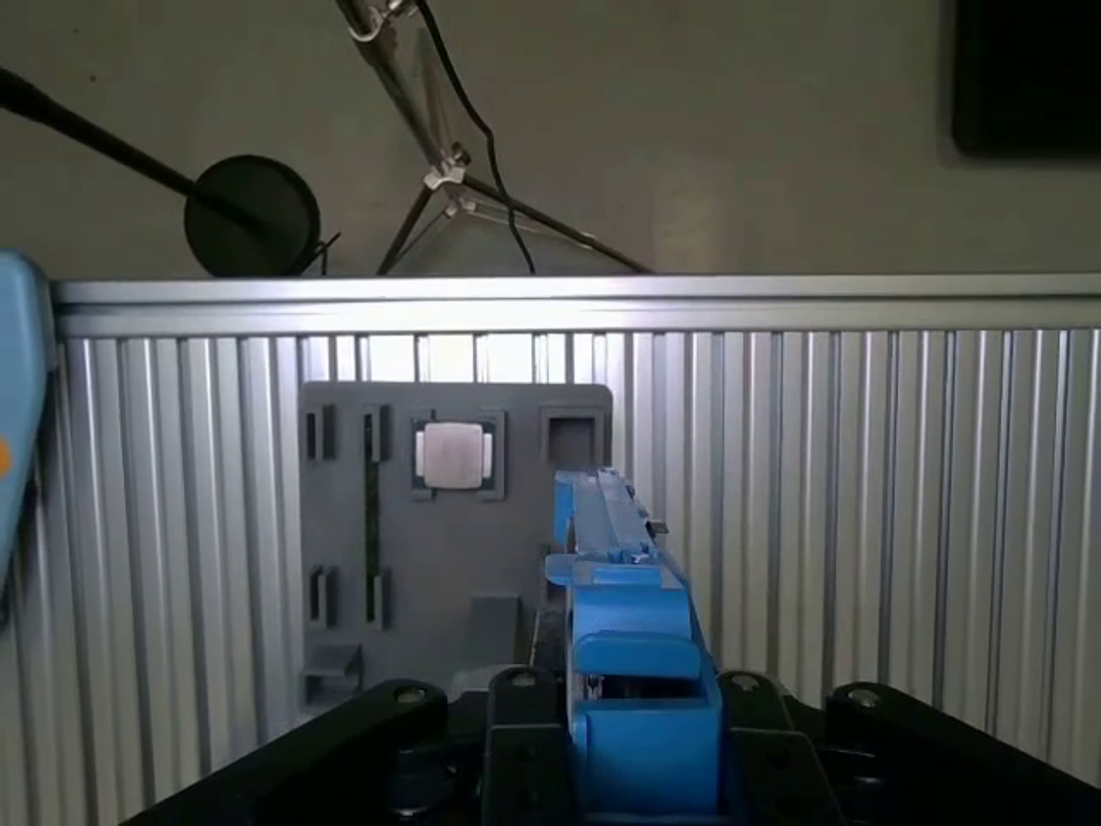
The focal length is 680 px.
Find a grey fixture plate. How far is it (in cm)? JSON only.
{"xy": [448, 568], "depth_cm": 45.0}
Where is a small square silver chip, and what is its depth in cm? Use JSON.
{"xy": [456, 456], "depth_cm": 43.9}
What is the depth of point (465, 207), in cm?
114.0
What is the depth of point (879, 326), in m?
0.469
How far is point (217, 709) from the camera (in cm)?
45.4
